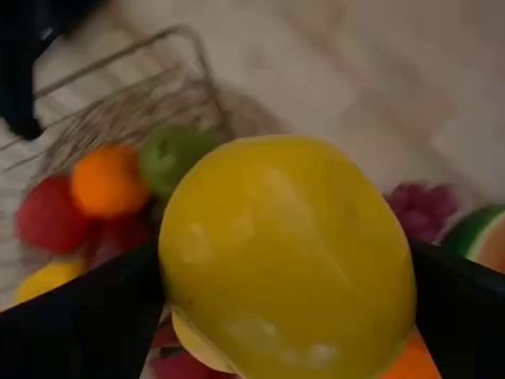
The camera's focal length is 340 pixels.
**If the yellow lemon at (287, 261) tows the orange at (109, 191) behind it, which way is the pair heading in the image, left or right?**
Right

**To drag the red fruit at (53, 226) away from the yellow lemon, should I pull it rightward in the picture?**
No

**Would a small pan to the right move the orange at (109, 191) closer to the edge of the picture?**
Yes

